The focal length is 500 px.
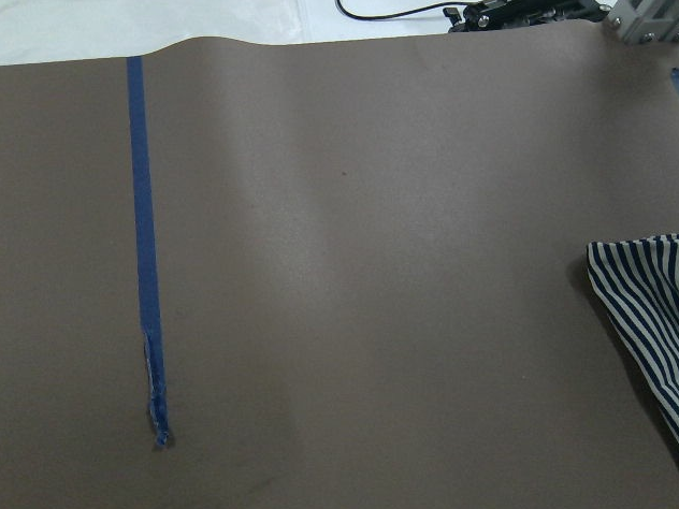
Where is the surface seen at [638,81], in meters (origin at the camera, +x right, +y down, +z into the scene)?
(0.229, -0.133, 0.382)

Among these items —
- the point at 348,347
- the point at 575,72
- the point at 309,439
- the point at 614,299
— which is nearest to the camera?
the point at 309,439

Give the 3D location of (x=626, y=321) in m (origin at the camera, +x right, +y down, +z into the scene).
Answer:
(0.165, 0.038, 0.285)

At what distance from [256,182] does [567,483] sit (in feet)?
0.78

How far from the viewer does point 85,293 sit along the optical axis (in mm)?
265

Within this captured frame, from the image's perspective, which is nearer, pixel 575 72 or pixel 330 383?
pixel 330 383

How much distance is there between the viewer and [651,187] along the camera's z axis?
1.104 ft

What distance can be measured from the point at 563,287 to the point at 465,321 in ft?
0.22

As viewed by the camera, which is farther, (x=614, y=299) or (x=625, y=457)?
(x=614, y=299)

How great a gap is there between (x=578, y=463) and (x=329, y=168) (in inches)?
8.49

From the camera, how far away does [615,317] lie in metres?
0.29

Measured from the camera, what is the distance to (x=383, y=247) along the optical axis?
0.29 meters

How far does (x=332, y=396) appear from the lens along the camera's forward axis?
0.25 meters

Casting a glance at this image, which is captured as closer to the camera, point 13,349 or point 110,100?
point 13,349

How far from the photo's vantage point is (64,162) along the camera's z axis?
0.983ft

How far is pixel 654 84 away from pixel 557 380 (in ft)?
0.86

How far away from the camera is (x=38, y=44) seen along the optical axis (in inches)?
18.77

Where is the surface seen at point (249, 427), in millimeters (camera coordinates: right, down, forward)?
(-44, 85, 243)

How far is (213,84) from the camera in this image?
0.34m

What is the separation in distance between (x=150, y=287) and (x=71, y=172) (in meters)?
0.09

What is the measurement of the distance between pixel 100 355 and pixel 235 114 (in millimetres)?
171

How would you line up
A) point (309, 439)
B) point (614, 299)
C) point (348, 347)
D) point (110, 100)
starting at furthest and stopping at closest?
1. point (110, 100)
2. point (614, 299)
3. point (348, 347)
4. point (309, 439)

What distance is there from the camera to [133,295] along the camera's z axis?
0.876ft
